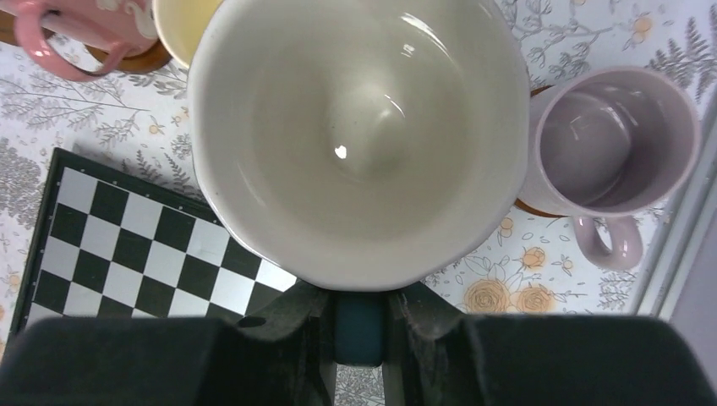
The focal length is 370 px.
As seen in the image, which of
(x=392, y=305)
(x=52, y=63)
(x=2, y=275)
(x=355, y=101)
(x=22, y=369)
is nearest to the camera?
(x=22, y=369)

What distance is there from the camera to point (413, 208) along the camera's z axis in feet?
0.326

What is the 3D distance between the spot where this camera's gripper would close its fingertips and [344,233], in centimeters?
5.4

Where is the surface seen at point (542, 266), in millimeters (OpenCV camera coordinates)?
(160, 52, 322)

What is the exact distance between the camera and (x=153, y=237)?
0.343 metres

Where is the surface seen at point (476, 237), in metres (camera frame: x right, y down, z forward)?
(0.028, 0.007, 0.090)

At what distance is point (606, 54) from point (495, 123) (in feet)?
0.970

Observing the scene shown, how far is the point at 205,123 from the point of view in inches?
3.34

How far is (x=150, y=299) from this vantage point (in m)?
0.348

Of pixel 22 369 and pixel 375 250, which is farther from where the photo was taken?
pixel 375 250

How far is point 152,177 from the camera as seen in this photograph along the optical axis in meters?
0.360

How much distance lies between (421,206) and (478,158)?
0.019m

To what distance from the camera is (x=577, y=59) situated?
11.99 inches

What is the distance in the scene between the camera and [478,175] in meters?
0.090

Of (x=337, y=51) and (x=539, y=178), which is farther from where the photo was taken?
(x=539, y=178)

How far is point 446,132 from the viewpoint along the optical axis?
98mm

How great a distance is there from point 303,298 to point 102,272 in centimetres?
35.8

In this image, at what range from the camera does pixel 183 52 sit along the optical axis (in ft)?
0.831

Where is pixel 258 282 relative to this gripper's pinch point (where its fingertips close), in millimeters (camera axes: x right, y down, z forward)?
(-94, 50, 184)

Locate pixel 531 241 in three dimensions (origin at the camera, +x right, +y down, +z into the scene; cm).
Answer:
(14.9, 3.0, 32.1)

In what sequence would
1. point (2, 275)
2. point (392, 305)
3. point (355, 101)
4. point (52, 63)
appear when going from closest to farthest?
point (392, 305) < point (355, 101) < point (52, 63) < point (2, 275)

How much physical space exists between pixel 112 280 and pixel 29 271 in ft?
0.303

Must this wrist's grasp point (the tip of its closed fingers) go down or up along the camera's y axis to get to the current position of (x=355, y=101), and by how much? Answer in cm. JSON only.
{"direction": "up", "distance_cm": 5.1}

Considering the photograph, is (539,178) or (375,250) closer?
(375,250)

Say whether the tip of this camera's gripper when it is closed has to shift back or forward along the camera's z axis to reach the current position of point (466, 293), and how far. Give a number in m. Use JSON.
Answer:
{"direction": "forward", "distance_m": 0.183}

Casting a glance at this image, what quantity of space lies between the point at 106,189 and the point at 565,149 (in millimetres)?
414

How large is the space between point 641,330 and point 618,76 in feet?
0.811
